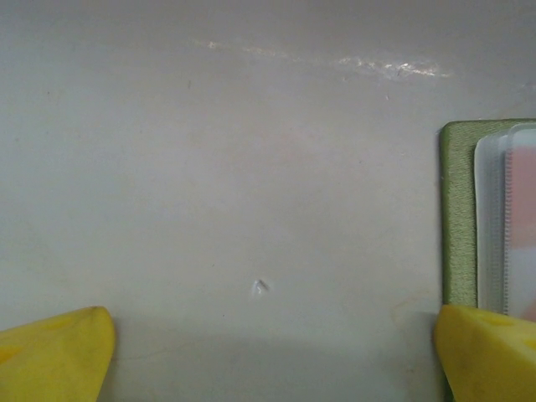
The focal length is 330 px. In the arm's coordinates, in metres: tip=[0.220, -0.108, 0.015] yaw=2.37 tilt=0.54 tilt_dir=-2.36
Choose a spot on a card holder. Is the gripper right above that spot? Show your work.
Card holder: pixel (456, 218)
Where the gripper would land: (273, 318)
Offset right in the image ~ 0.055 m
Offset up in the image ~ 0.028 m
Image right, in the arm's axes = (cos(yaw), sin(yaw)) = (cos(2.37), sin(2.37)) = (-0.717, 0.697)
Image up, in the arm's axes = (-sin(yaw), cos(yaw)) = (-0.697, -0.717)
Move = offset right * image right + offset up * image up = 0.055 * (-0.717, 0.697) + 0.028 * (-0.697, -0.717) = (-0.059, 0.018) m
Target = tip + move = (0.220, -0.108) + (-0.059, 0.018) = (0.161, -0.090) m
Distance to move = sqrt((-0.059)**2 + 0.018**2) = 0.062 m
Lined up (within 0.02 m)? 0.062 >= 0.02, so no
